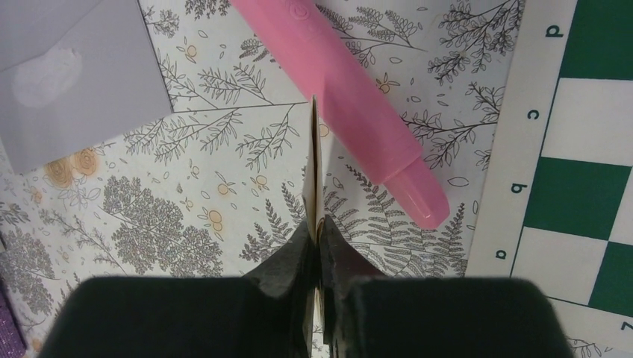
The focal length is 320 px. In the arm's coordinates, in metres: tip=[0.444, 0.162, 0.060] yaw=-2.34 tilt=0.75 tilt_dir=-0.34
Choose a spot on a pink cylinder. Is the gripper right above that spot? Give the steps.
Pink cylinder: at (351, 98)
Going straight down, the gripper lands at: (350, 194)
Gap right in the picture ≈ 0.009 m
Gap up in the picture ≈ 0.056 m
Picture right, in the arm's axes = (cos(yaw), sin(yaw)) = (cos(-2.34), sin(-2.34)) = (-0.696, -0.718)
Picture up, in the arm's axes = (-sin(yaw), cos(yaw)) = (0.718, -0.696)
Move = gap right · picture right + gap up · picture up = 0.009 · (-0.696, -0.718) + 0.056 · (0.718, -0.696) = (0.034, -0.045) m
New position = tip + move = (0.444, 0.162) + (0.034, -0.045) = (0.478, 0.117) m
Distance to move = √(0.034² + (-0.045)²) = 0.056 m
Lined up (within 0.02 m)? 0.056 ≥ 0.02, so no
